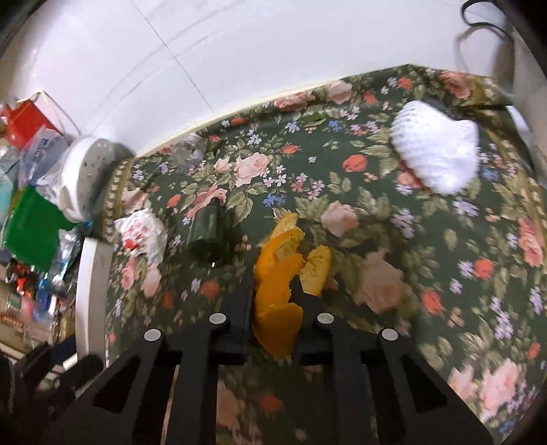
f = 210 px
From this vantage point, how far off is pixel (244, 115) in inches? 10.7 inches
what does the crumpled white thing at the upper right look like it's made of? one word Paper
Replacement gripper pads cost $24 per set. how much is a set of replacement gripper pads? A set costs $24.
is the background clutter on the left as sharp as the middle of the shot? No, the clutter on the left is blurrier than the middle.
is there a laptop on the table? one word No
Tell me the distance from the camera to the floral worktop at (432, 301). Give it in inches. 4.3 inches
